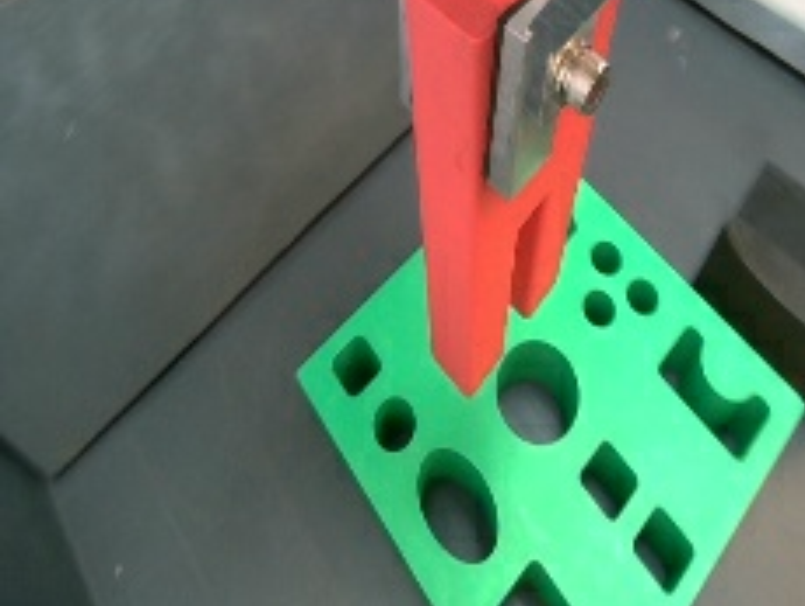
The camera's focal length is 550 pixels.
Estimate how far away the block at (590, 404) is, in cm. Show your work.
Actual size ≈ 23.0 cm
Edge pixels: (415, 580), (697, 298)
Apparent size = √((697 - 415)² + (580 - 298)²) = 399 px
Depth = focal length × actual size / apparent size = 550 × 23.0 / 399 = 31.7 cm
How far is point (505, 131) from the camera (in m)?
0.127
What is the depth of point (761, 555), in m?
0.348
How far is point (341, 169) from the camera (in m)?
0.469
